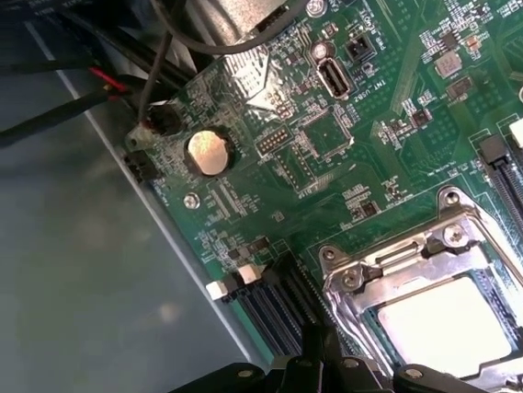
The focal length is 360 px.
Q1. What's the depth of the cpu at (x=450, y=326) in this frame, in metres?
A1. Estimated at 0.146 metres.

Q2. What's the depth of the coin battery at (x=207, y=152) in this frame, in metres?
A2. Estimated at 0.160 metres.

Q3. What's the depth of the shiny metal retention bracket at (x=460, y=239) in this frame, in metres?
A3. Estimated at 0.137 metres.

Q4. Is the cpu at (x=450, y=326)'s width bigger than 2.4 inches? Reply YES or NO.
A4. NO

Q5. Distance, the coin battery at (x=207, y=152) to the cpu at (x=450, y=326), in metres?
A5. Just about 0.126 metres.

